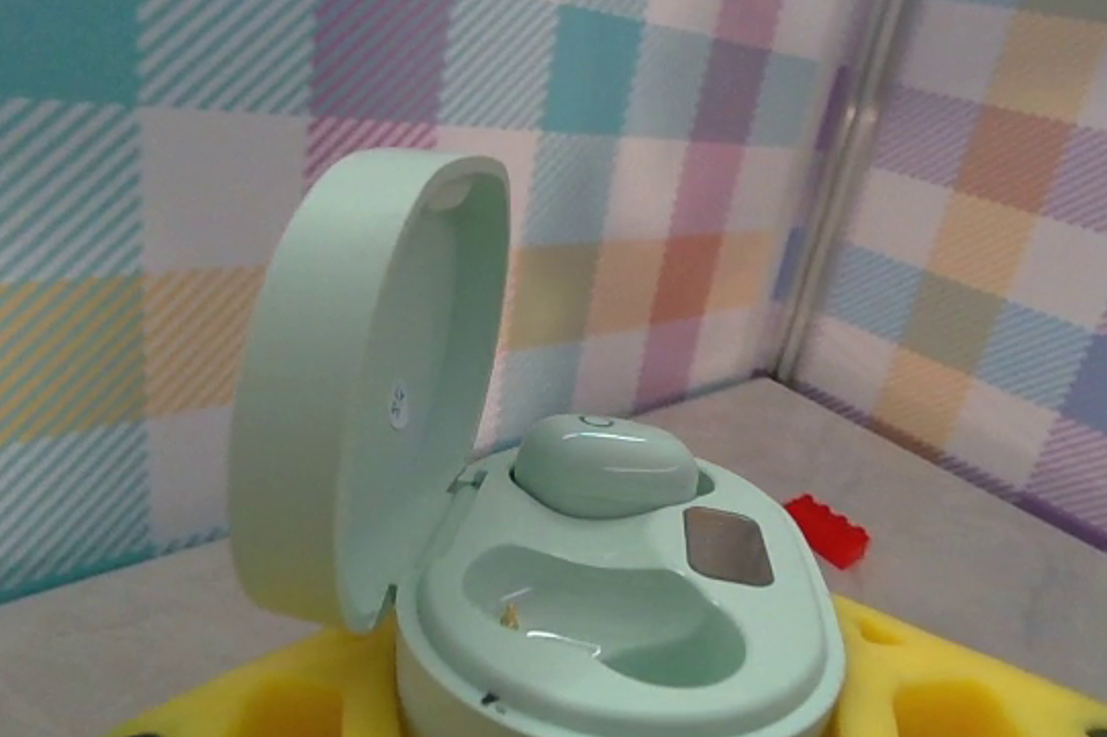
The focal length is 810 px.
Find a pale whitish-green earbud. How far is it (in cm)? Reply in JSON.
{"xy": [591, 466], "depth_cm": 8.5}
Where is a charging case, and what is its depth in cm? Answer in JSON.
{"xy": [546, 705], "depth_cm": 5.6}
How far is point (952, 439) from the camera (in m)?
0.862
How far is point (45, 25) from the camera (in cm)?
35.5
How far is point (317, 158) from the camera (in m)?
0.469
